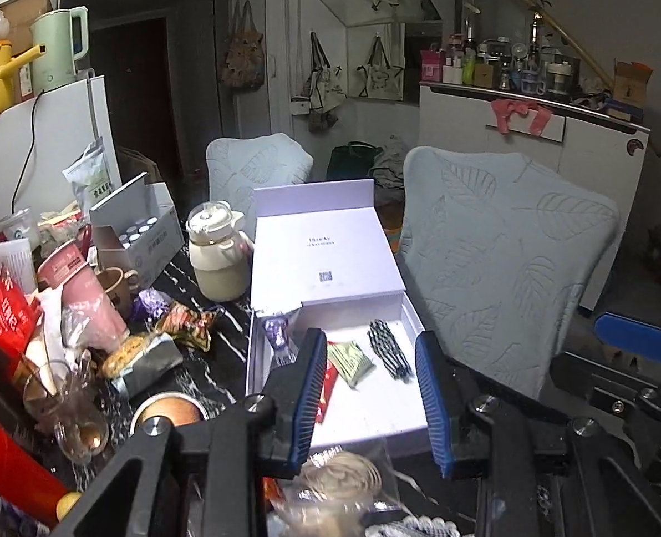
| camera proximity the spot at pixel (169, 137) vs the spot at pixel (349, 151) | the spot at pixel (349, 151) |
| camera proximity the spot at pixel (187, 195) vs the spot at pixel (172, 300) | the spot at pixel (172, 300) |
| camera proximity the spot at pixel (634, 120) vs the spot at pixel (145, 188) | the spot at pixel (145, 188) |
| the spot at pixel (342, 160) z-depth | 7 feet |
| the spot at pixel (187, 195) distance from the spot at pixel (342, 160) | 6 feet |
